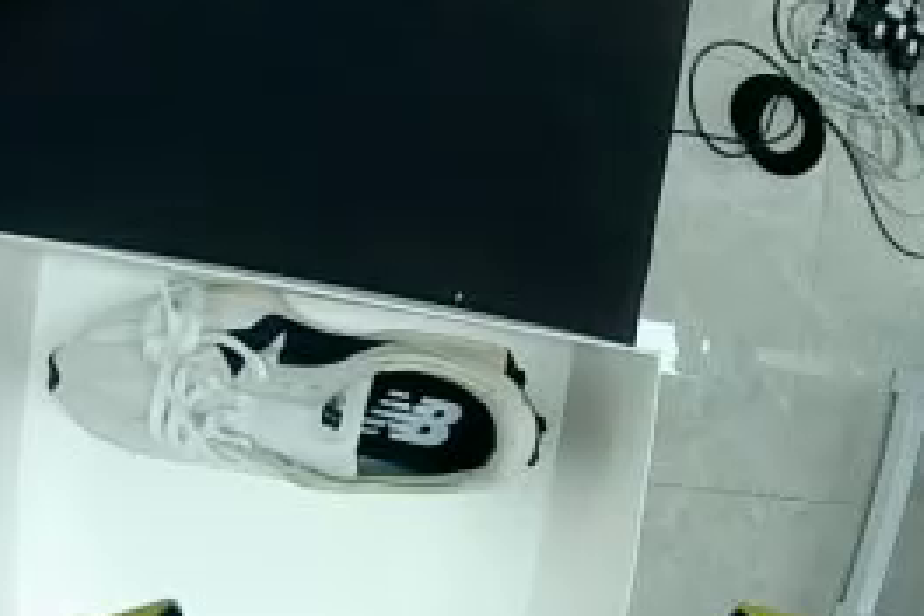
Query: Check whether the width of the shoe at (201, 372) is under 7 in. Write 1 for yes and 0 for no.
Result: 1
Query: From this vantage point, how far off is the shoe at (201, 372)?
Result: 15.1 in
